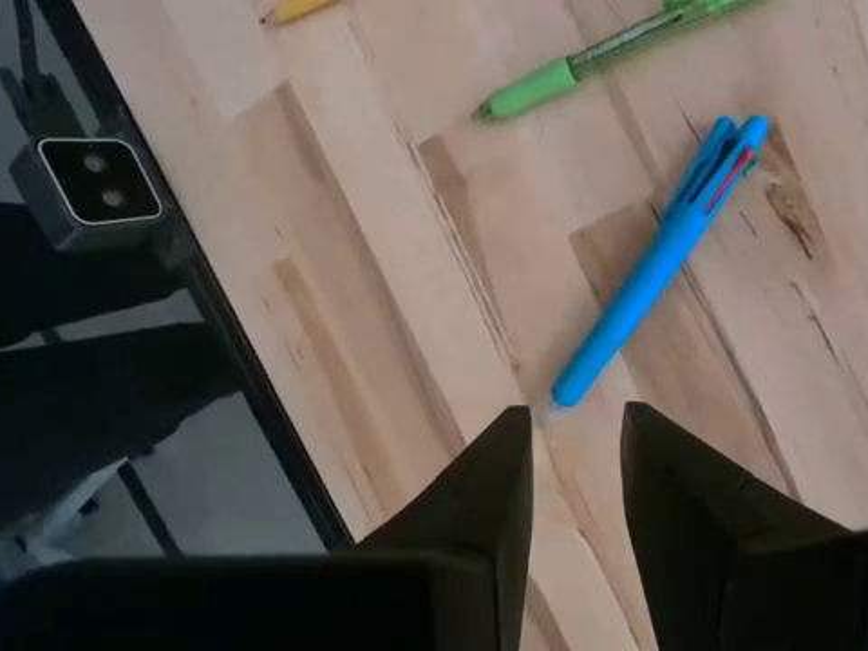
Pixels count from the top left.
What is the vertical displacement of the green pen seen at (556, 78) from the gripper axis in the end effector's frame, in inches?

Go 2.6 inches up.

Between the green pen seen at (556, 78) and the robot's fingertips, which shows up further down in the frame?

The robot's fingertips are further down in the frame.

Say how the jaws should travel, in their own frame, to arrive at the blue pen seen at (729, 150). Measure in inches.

2.5 inches to the right, 1.6 inches up and 4.7 inches forward, gripper frame.

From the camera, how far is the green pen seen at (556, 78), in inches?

8.7 inches, roughly.

